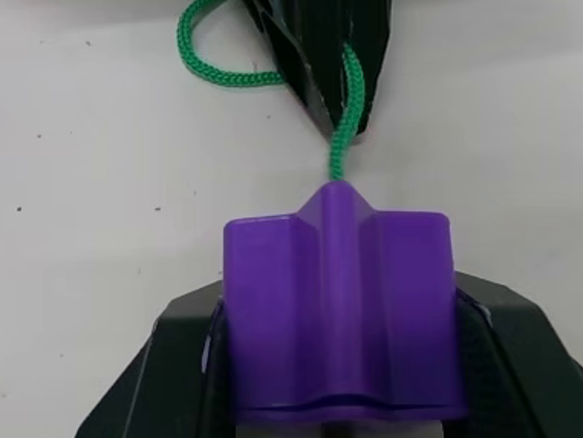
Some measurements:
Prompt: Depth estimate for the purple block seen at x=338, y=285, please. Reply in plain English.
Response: The range from the camera to the purple block seen at x=338, y=285 is 7.5 centimeters.

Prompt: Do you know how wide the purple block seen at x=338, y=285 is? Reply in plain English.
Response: The real width of the purple block seen at x=338, y=285 is roughly 3.1 centimeters.

